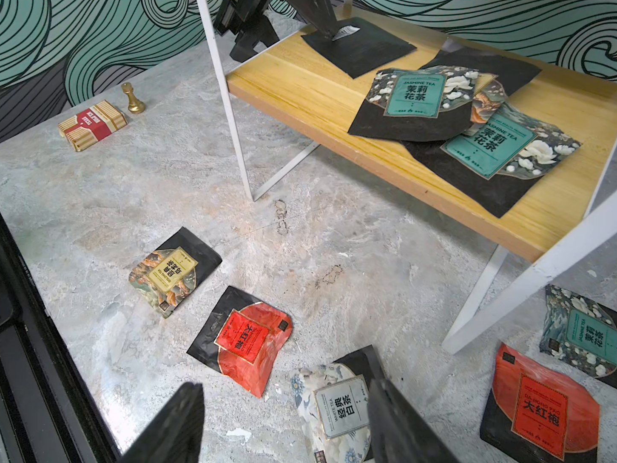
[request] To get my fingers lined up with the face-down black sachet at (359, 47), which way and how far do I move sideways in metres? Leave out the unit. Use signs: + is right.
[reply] 0.072
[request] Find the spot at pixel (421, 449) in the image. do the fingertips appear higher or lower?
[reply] higher
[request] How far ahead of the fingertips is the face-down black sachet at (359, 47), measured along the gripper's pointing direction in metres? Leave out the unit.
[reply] 0.256
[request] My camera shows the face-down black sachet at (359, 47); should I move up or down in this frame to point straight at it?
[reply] up
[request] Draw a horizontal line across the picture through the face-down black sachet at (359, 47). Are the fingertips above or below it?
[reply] below
